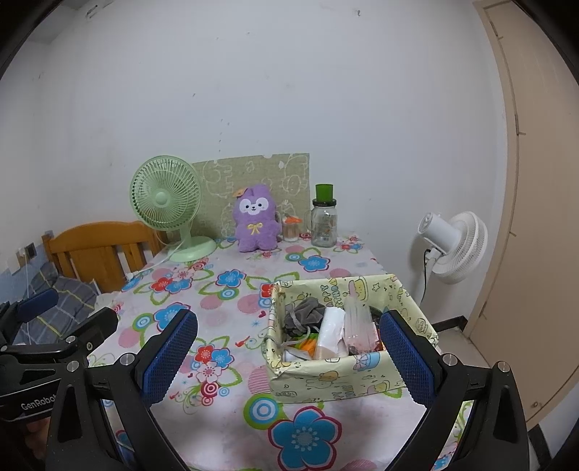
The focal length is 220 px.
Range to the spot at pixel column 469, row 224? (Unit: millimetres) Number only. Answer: 593
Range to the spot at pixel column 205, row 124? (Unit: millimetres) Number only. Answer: 644
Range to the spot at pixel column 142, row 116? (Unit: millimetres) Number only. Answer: 596
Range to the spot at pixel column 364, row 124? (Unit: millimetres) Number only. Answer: 665
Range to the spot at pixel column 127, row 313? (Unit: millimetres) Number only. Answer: 400
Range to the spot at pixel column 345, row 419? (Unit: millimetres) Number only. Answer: 209
